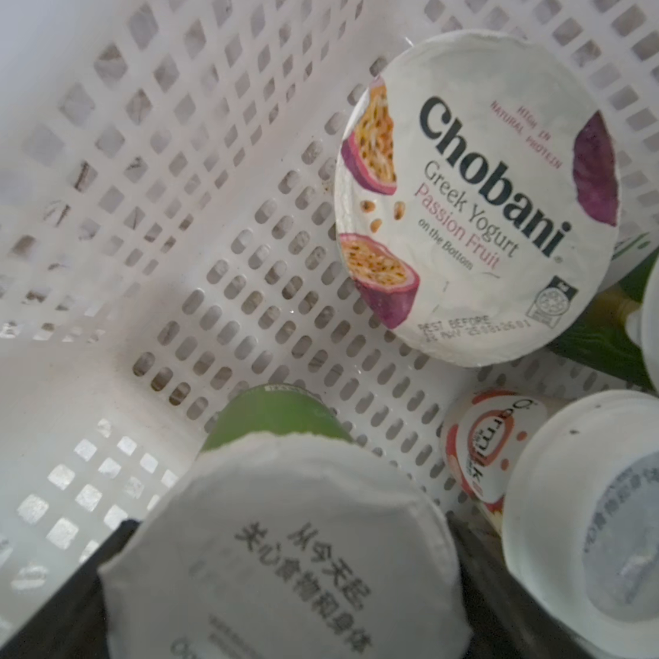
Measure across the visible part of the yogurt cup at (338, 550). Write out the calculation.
True size ≈ 6.1 cm
Edge pixels: (122, 550), (456, 550)
Size in the image = 456 − 122 = 334 px
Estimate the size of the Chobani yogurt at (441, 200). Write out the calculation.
True size ≈ 9.0 cm
Edge pixels: (335, 208), (619, 187)
Size in the image = √((619 − 335)² + (208 − 187)²) = 285 px
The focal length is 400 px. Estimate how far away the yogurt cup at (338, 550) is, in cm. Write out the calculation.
Distance = focal length × true size ÷ size in the image = 400 × 6.1 ÷ 334 = 7.3 cm
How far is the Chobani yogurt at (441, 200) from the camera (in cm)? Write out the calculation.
Distance = focal length × true size ÷ size in the image = 400 × 9.0 ÷ 285 = 12.6 cm
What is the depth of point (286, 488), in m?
0.071
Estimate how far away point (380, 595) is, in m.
0.072
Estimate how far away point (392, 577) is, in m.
0.072
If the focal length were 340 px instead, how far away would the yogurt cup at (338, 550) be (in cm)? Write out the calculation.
Distance = focal length × true size ÷ size in the image = 340 × 6.1 ÷ 334 = 6.2 cm
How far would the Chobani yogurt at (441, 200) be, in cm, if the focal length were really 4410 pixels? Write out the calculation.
Distance = focal length × true size ÷ size in the image = 4410 × 9.0 ÷ 285 = 139.3 cm
